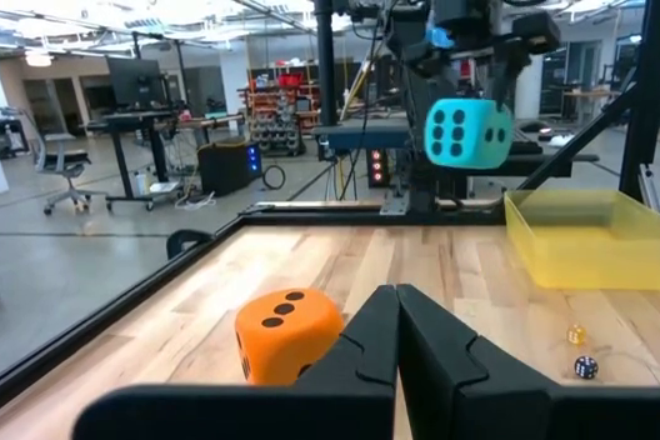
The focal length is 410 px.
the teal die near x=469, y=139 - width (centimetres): 11
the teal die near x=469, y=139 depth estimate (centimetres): 47
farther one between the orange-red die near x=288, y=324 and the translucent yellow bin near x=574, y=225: translucent yellow bin
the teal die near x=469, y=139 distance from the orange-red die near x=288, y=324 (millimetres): 298
